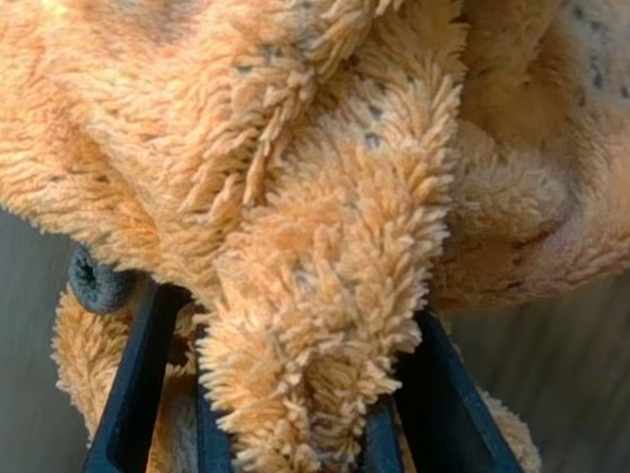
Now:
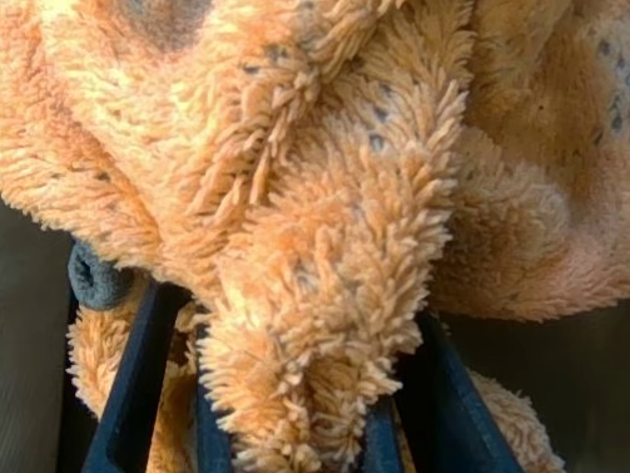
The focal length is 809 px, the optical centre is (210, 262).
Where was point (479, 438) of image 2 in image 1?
on the gripper
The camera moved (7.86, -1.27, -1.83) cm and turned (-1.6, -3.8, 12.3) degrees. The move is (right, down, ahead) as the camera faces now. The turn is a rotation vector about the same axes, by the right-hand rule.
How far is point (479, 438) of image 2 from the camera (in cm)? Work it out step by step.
In image 1: it moves with the camera, so can't triangulate
Depth ~ 8.4 cm
